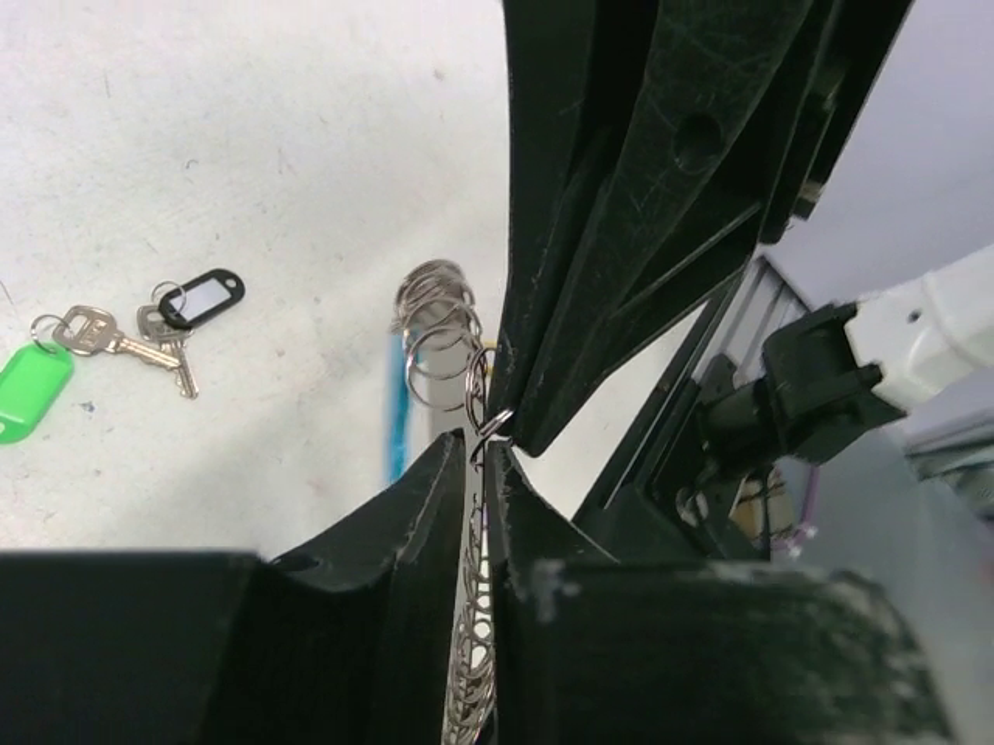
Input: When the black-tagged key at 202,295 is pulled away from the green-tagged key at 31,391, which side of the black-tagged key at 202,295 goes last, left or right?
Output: Left
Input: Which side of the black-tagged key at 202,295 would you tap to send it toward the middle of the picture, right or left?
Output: Left
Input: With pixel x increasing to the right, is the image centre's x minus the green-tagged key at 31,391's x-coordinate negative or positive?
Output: Positive
